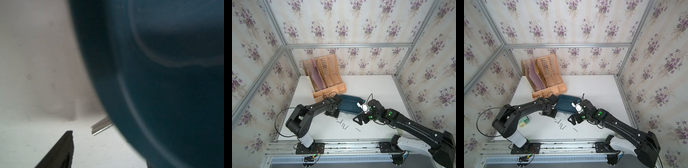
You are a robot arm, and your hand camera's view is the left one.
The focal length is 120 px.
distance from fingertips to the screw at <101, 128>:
2 cm.
